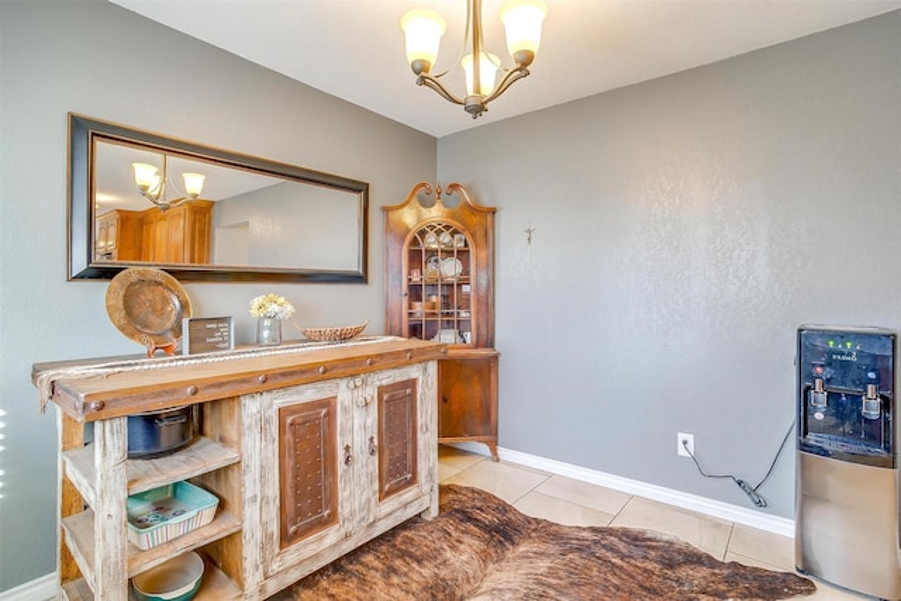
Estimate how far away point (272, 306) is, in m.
2.293
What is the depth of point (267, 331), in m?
2.312
